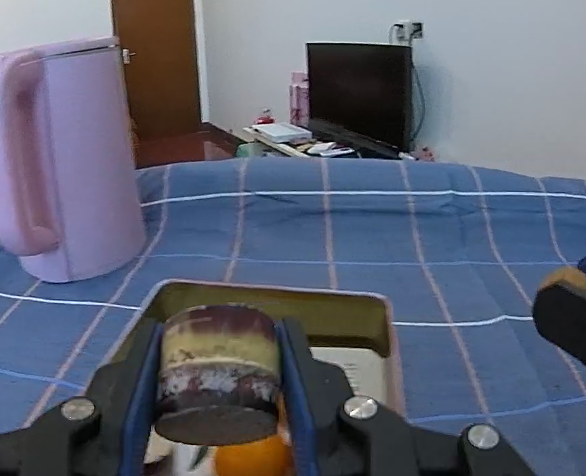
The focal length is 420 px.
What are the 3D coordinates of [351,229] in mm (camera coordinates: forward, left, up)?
(417, -60, 9)

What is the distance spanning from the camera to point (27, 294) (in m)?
0.311

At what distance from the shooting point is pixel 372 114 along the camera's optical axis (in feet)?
5.846

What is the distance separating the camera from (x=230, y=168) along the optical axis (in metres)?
0.455

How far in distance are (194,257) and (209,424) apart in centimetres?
30.2

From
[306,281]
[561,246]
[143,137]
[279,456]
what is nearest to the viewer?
[279,456]

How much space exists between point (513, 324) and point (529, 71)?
4.127 feet

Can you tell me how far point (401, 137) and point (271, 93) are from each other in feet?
5.108

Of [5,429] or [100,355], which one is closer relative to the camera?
[5,429]

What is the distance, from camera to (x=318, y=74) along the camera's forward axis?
2047 mm

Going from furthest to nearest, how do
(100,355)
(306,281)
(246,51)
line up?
(246,51) → (306,281) → (100,355)

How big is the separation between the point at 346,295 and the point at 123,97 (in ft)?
0.862

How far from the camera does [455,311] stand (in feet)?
1.030

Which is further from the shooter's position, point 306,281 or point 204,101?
point 204,101

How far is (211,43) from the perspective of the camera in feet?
12.523

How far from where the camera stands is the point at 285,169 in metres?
0.451

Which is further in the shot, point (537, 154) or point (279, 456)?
point (537, 154)

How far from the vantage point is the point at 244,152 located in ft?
8.902

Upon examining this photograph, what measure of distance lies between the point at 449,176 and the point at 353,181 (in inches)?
4.46

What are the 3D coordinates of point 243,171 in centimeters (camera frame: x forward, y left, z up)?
(45.0, 5.4, 7.3)

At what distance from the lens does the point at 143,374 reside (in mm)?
89

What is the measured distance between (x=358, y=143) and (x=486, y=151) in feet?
2.050

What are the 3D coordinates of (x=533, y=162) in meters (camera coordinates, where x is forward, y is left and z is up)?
(1.260, -0.854, 0.250)
